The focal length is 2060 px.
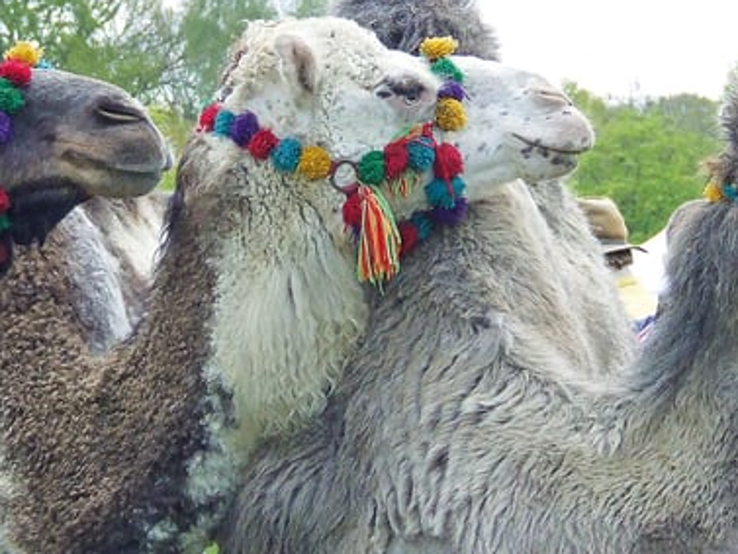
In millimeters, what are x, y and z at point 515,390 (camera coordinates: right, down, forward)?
(318, 246, 4456)

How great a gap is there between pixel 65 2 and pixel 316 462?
3107 centimetres

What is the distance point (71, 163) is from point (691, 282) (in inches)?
51.0

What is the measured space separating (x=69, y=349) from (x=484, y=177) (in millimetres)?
1055

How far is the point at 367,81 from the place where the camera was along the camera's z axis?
182 inches

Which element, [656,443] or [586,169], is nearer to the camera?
[656,443]

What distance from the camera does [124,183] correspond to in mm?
3961

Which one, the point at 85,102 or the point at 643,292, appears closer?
the point at 85,102

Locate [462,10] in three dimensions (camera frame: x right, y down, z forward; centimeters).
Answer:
(24, -69, 537)

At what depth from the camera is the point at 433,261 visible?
184 inches

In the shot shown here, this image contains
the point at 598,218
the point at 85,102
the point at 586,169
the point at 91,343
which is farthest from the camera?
the point at 586,169

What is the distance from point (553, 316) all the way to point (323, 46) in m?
0.83

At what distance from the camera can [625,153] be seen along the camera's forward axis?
45.0m

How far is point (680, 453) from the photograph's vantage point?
4195 millimetres

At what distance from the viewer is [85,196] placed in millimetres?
4023

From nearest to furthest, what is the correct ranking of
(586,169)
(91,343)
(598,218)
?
(91,343), (598,218), (586,169)

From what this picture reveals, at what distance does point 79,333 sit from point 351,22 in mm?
983

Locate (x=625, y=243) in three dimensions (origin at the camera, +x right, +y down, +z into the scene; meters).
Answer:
(0.89, -0.12, 7.19)

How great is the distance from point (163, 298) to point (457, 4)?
126cm

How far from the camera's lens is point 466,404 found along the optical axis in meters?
4.45

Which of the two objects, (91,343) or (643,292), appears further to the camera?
(643,292)

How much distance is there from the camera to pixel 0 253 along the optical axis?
13.2 feet

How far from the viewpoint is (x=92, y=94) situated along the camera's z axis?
4.04 meters
